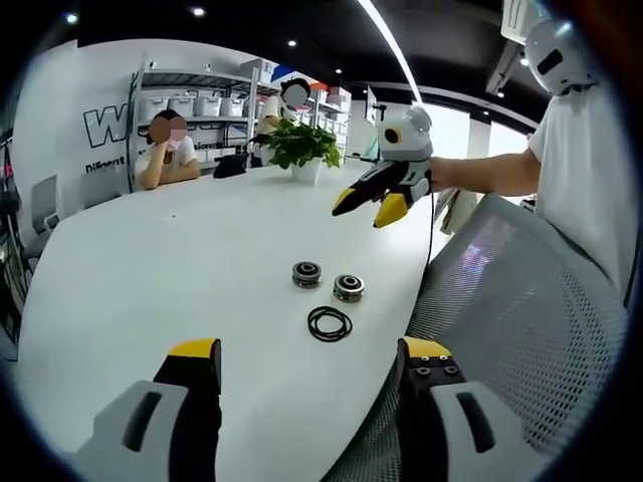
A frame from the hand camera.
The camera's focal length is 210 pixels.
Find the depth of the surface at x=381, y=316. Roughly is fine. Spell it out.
Ten inches.
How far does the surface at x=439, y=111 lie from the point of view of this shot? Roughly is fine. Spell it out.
One hundred sixty inches.
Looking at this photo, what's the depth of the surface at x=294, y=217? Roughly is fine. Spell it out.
Twenty-two inches.
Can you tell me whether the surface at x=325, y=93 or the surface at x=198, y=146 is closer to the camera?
The surface at x=198, y=146.
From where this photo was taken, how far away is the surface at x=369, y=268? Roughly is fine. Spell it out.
Fourteen inches.
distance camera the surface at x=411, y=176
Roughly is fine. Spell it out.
Ten inches.
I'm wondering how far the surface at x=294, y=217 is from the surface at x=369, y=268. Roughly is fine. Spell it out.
Eleven inches.
